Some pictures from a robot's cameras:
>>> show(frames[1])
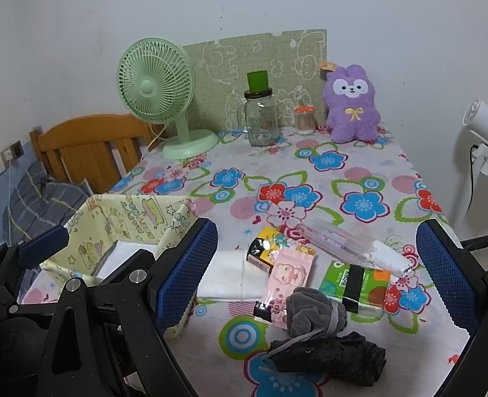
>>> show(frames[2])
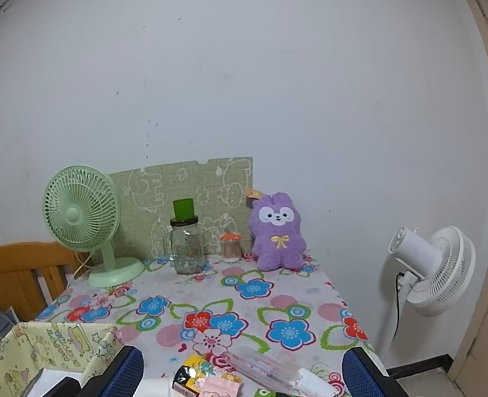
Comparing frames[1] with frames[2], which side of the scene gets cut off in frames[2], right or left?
left

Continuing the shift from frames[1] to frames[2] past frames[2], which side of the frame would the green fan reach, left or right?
left

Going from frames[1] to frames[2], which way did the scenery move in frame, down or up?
down

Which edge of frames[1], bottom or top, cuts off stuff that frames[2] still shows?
top

